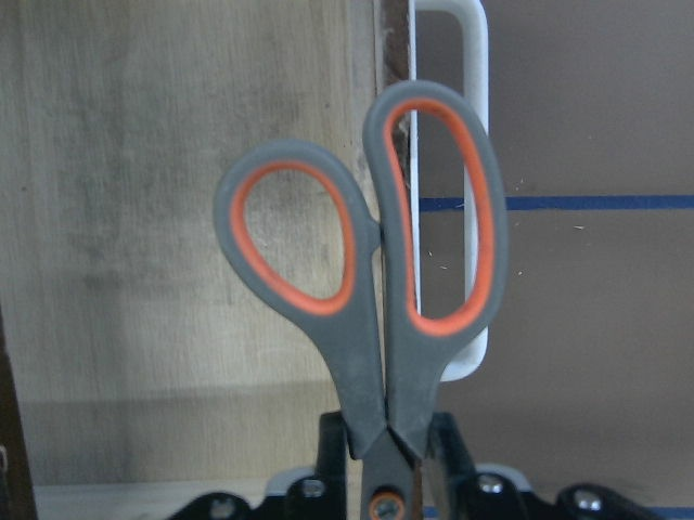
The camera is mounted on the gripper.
The Euclidean distance from the pale drawer floor located at 164,216 to the scissors located at 370,271 measures 15 cm.
The straight-line distance between the surface at 171,446 and the surface at 249,404 is 5 cm.
The extra depth of the pale drawer floor located at 164,216 over the scissors located at 370,271 is 11 cm.
The z-distance from the camera to the surface at 454,315 is 14 cm.
In the depth comparison of the surface at 274,60 and the surface at 629,166, the closer one is the surface at 274,60.
